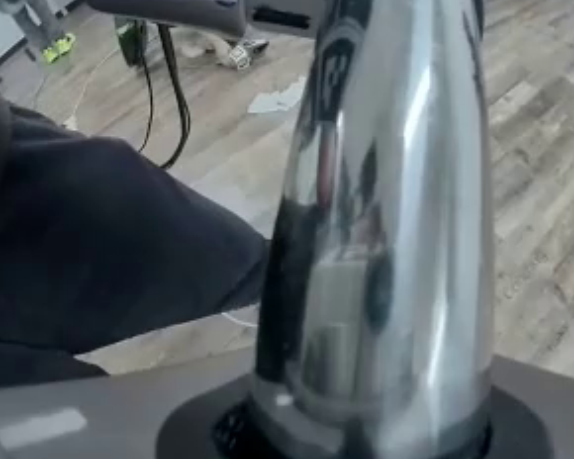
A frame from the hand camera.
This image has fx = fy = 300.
Work out how far pixel <539, 297> is from the camera's viewpoint. Reply in plain English.
From the lens, pixel <539, 297> is about 68 cm away.
Checking: how far is pixel <185, 46> from my camera right now? Reply in plain English.
From where the picture was taken, pixel <185, 46> is about 151 cm away.
Which one's nearer, pixel <557, 70> or pixel <165, 84>? Reply in plain English.
Comparing how far pixel <557, 70> and pixel <165, 84> are from the camera, the nearer is pixel <557, 70>.
Give the 3D distance separating pixel <557, 70> and pixel <495, 101>. Reply in plain English.
Pixel <557, 70> and pixel <495, 101> are 48 cm apart.
Please report the distance between the lens and pixel <495, 101>. Reply in plain English.
The estimated depth of pixel <495, 101> from the camera is 95 cm.
